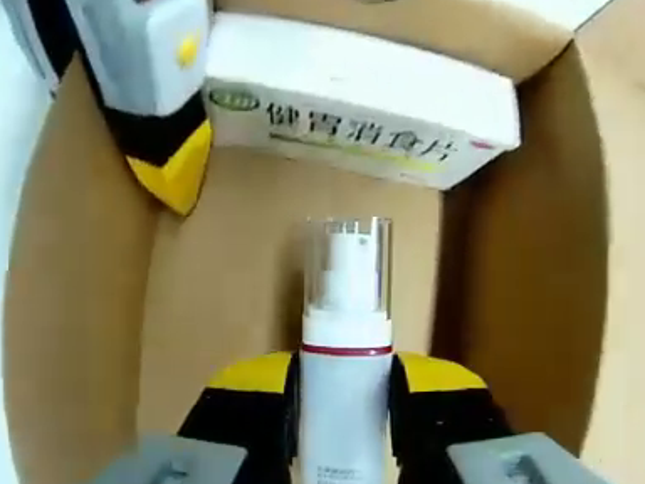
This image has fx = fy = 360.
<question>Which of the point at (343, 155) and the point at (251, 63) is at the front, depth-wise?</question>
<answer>point at (251, 63)</answer>
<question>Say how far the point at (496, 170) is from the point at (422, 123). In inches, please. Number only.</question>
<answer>2.1</answer>
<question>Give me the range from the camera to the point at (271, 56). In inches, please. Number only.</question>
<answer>4.0</answer>
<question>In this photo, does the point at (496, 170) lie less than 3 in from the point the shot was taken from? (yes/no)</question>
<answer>no</answer>
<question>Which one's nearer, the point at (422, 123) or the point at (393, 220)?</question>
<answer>point at (422, 123)</answer>
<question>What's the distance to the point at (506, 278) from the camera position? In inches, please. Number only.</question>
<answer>4.9</answer>
